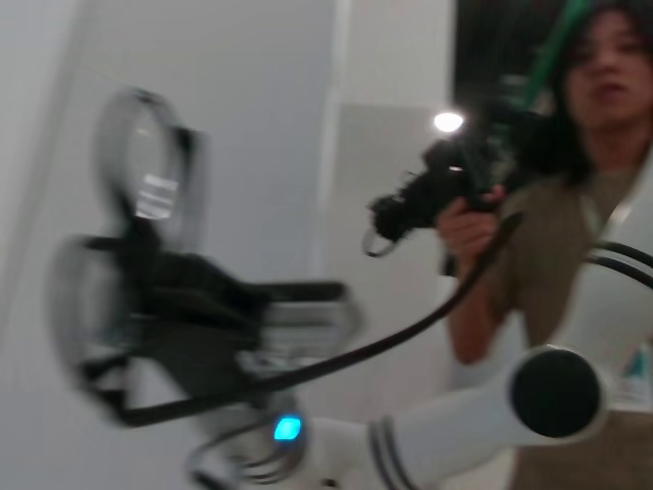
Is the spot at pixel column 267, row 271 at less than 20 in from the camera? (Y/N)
N.
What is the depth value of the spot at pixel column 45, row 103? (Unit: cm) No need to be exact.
83 cm.
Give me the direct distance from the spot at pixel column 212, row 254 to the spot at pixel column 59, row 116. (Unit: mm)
279 mm.
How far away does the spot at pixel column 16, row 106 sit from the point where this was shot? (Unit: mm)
791 mm.
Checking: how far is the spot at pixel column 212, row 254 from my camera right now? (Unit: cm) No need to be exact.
78 cm.
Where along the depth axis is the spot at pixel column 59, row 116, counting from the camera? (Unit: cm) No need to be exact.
82 cm.
